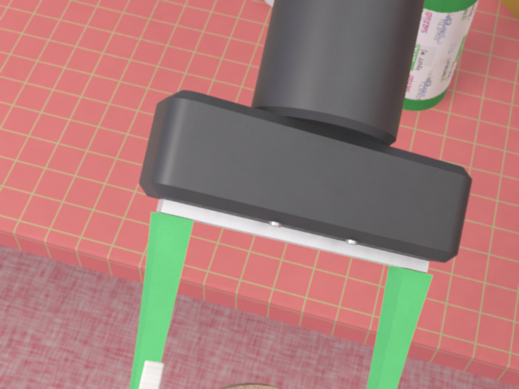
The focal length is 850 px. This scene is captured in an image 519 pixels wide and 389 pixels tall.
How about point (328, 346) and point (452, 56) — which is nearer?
point (452, 56)

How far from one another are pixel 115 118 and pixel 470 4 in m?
0.28

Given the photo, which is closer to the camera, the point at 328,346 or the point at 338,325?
the point at 338,325

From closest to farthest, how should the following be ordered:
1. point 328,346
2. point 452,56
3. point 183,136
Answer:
point 183,136 < point 452,56 < point 328,346

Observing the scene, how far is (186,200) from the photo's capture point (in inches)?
12.65

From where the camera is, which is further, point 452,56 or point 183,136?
point 452,56

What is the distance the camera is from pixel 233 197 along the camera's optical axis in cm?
32.3

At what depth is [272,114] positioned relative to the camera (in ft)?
1.09

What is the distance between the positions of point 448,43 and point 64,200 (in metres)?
0.30

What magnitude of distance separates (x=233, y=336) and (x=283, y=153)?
3.777ft

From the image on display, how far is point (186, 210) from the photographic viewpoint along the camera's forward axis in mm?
333

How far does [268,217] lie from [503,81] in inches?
17.25

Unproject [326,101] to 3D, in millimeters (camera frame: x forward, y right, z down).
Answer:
(327, 26, -36)

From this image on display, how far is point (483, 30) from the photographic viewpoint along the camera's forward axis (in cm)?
73.7

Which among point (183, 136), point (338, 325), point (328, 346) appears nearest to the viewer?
point (183, 136)

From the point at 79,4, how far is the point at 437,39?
0.31 metres

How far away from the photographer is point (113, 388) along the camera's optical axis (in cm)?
139.6

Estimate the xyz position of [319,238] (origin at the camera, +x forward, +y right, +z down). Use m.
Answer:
(0.352, 0.025, 0.018)

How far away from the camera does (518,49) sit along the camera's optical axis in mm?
728

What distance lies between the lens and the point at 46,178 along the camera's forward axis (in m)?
0.64

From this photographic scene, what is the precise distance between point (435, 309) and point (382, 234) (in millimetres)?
270

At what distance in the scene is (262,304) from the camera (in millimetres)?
601

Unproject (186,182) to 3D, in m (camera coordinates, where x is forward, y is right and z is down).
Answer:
(0.317, -0.027, -0.004)
